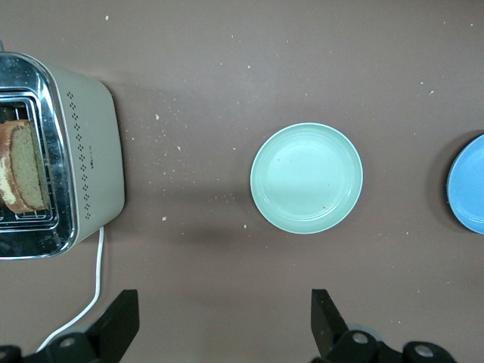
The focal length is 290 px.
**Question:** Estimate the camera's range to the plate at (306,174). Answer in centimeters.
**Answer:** Roughly 53.0 centimeters.

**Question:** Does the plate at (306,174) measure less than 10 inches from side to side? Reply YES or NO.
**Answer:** YES

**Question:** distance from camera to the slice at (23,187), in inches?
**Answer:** About 12.4 inches.

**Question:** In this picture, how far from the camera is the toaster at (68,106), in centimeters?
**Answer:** 35.6 centimeters or so.

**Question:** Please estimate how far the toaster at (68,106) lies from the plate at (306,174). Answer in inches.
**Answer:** Around 14.9 inches.

